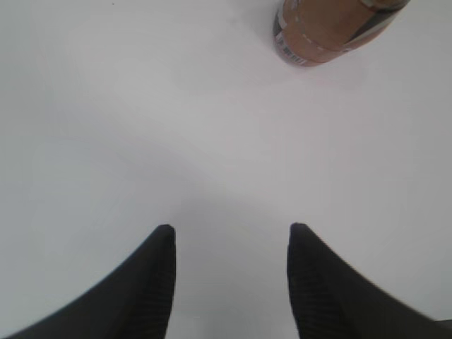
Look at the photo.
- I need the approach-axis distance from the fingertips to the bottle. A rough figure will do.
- 125 mm
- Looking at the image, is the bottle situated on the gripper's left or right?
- right
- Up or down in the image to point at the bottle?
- up
